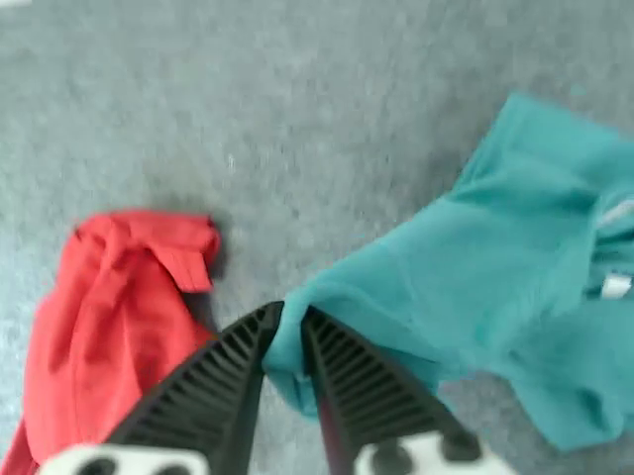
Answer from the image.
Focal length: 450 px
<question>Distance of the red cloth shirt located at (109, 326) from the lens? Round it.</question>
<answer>about 26 cm</answer>
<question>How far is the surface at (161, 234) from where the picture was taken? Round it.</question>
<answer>about 30 cm</answer>
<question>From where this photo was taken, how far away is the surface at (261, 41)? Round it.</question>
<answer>about 34 cm</answer>
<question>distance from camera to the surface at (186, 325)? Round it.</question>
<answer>about 29 cm</answer>
